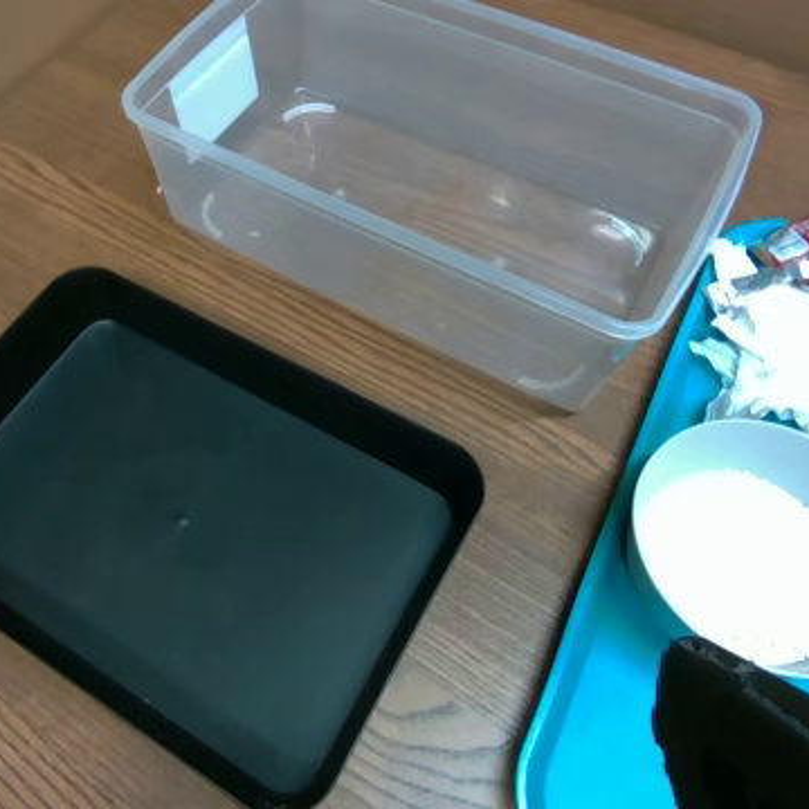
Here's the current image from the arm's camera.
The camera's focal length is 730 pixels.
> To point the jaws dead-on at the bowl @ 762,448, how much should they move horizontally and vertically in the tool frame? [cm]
To center the bowl @ 762,448 on the tool axis, the gripper moves 22 centimetres right and 10 centimetres down.
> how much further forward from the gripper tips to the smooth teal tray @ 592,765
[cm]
15 centimetres forward.
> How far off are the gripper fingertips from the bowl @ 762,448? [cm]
About 35 centimetres straight-line.
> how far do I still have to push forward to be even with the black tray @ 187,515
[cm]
25 centimetres from the fingertips.
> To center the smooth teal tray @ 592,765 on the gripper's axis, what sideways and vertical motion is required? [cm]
It's 13 centimetres right and 22 centimetres down.
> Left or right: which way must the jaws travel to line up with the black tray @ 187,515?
I'm going with left.
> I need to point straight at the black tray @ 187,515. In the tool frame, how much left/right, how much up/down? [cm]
The gripper should go 7 centimetres left and 15 centimetres down.
